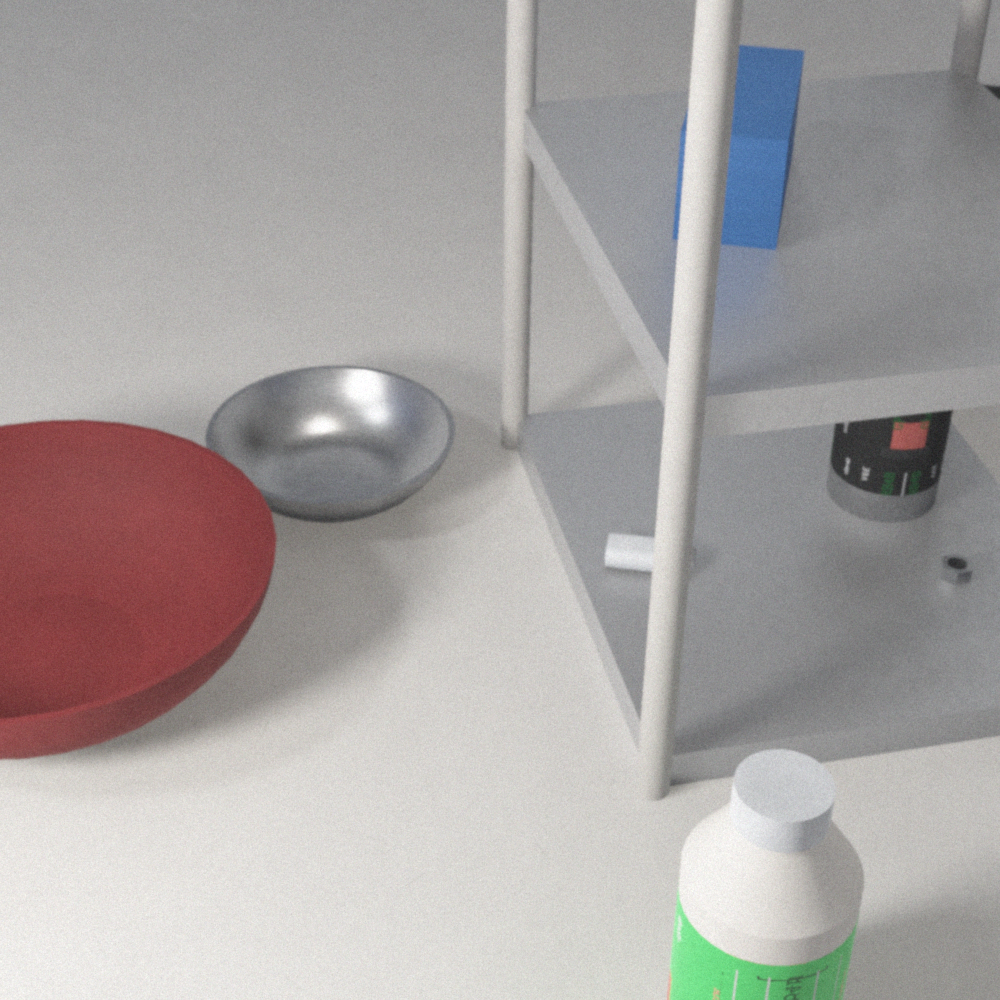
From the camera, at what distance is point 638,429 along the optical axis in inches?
33.89

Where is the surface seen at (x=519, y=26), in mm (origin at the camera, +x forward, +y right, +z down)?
(747, 8, -199)

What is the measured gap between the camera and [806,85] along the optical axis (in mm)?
794

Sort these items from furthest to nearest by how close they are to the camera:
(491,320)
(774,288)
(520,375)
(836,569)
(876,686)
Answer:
1. (491,320)
2. (520,375)
3. (836,569)
4. (876,686)
5. (774,288)

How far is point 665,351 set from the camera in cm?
60.7

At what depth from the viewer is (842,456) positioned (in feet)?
2.62

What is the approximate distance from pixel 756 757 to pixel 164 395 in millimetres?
470

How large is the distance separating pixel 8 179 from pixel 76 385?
0.839 ft

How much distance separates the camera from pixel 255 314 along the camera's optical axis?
3.213ft

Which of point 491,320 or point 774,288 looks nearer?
point 774,288

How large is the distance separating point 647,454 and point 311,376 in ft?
0.56

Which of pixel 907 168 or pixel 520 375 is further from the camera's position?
pixel 520 375

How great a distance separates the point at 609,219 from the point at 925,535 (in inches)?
8.72

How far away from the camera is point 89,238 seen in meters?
1.05

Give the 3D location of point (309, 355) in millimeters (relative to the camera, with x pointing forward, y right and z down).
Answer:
(945, -101, -77)

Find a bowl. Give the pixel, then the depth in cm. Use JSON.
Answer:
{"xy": [334, 440], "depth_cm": 87.1}

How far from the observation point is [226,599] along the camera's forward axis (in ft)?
2.44

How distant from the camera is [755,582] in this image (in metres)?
0.77
